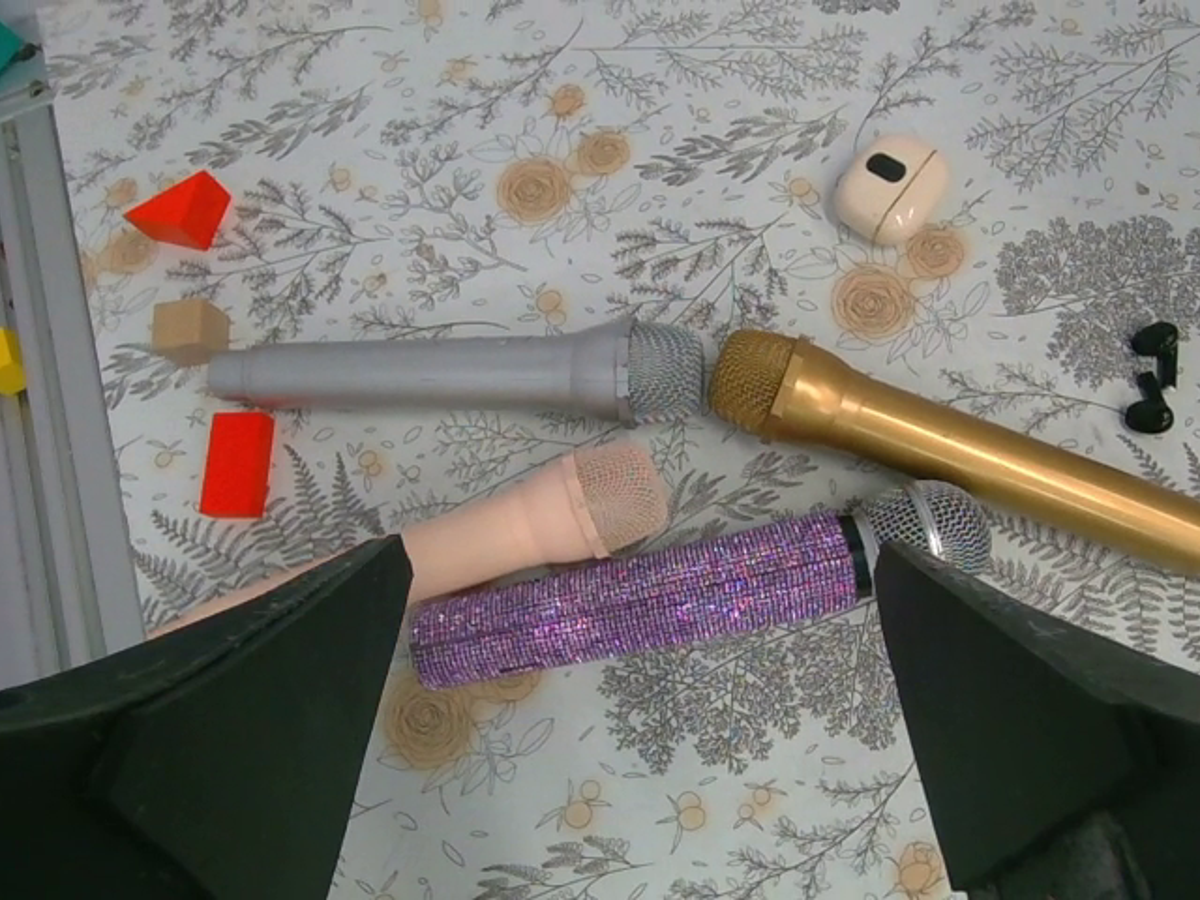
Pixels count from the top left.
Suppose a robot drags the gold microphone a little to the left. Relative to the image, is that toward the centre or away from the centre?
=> toward the centre
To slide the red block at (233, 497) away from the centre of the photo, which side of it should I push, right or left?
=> right
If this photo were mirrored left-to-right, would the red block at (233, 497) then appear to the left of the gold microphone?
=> no
